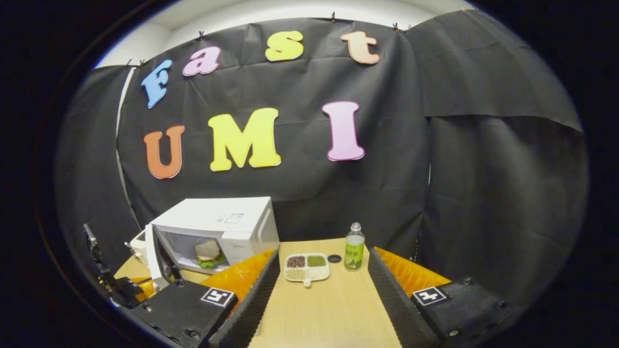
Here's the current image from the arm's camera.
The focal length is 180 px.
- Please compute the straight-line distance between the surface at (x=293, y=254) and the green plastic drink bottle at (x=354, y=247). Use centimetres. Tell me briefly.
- Just about 27.5 centimeters.
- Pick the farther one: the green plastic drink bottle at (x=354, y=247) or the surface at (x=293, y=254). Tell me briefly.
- The surface at (x=293, y=254) is more distant.
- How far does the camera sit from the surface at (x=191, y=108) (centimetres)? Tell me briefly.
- About 73.2 centimeters.
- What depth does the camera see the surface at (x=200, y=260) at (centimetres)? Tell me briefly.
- It's roughly 51.5 centimeters from the lens.
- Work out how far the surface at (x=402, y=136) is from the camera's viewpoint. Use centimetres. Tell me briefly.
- It's 77.4 centimeters away.
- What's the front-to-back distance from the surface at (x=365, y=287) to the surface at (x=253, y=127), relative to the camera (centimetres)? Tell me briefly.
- 36.1 centimeters.
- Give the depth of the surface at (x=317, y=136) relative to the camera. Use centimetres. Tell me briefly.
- Roughly 80.3 centimeters.
